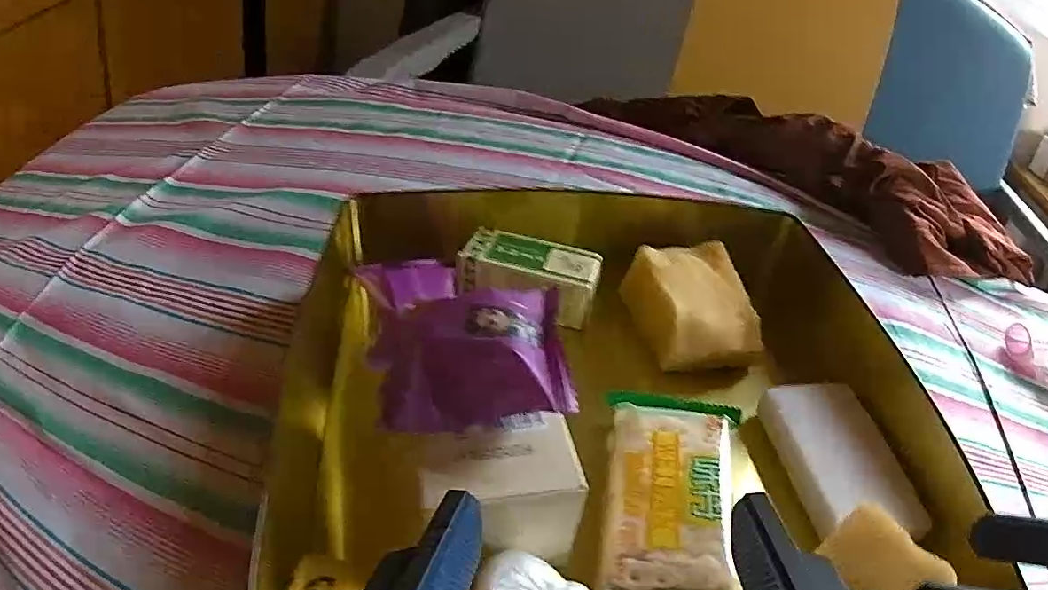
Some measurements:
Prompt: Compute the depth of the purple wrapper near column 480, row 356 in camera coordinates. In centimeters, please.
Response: about 15.5 cm

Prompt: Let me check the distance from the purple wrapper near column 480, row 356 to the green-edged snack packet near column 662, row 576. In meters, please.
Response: about 0.096 m

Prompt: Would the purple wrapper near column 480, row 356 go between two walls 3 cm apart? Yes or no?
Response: no

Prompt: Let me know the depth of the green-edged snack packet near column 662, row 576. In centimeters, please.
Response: about 17.7 cm

